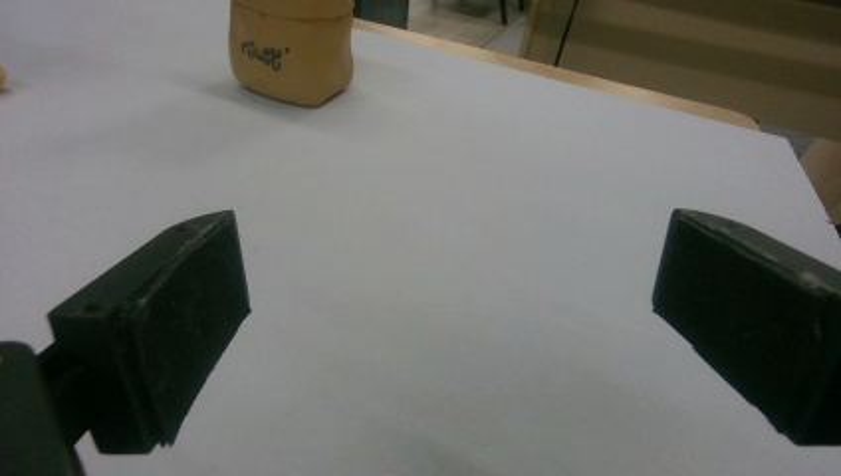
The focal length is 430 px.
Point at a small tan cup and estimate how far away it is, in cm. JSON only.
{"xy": [290, 34], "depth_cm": 26.8}
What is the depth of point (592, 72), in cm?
148.4
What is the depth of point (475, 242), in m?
0.213
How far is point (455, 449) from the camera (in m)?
0.137
